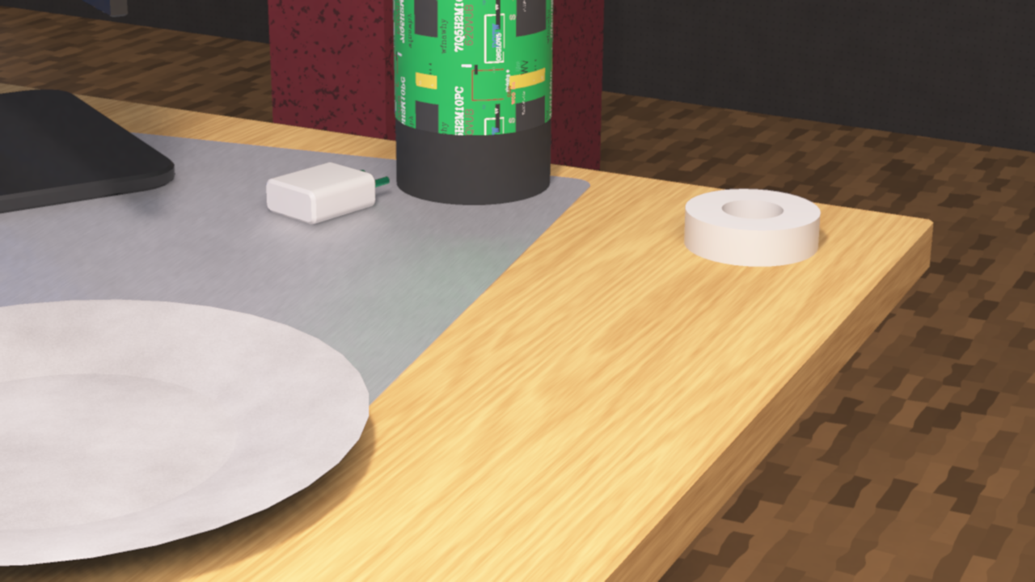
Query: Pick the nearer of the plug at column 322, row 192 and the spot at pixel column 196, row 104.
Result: plug at column 322, row 192
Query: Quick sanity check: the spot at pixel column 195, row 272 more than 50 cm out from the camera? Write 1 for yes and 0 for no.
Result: 1
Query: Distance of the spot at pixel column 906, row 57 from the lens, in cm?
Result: 361.8
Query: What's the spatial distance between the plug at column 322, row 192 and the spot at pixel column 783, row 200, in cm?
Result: 24.3
